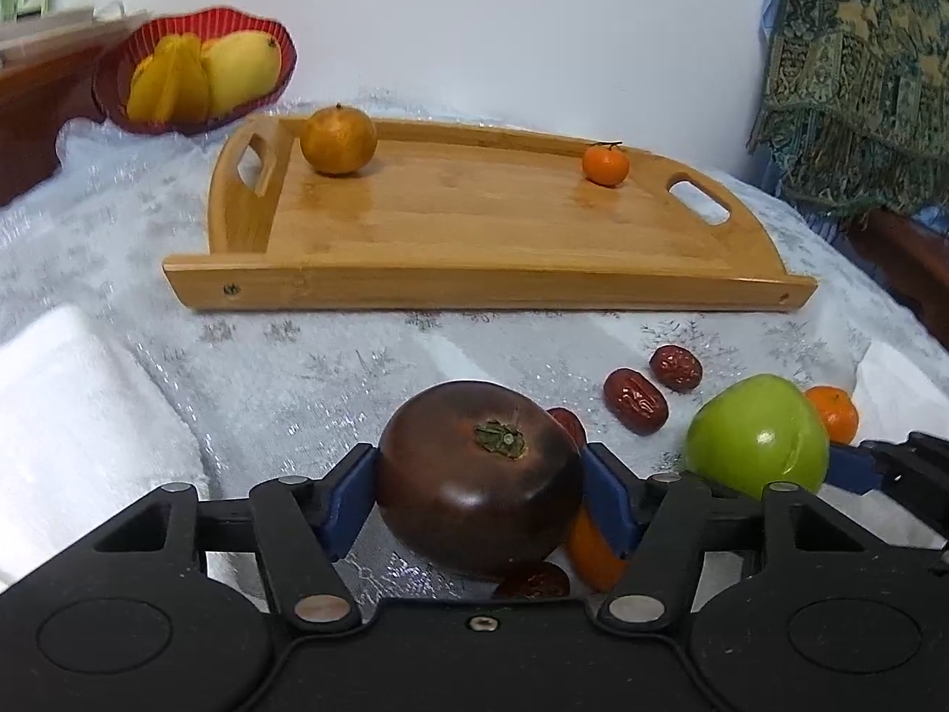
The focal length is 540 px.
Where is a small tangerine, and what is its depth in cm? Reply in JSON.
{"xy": [605, 164], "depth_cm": 41.3}
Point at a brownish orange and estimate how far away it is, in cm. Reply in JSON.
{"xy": [337, 141], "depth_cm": 32.4}
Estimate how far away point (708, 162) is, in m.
0.802
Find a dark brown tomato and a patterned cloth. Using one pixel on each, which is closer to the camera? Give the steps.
Dark brown tomato: at (477, 474), depth ≈ 12.9 cm
Patterned cloth: at (879, 51), depth ≈ 59.1 cm
Compare the depths: 12.9 < 59.1
Closer: dark brown tomato
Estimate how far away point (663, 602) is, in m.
0.061
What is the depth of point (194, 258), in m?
0.207
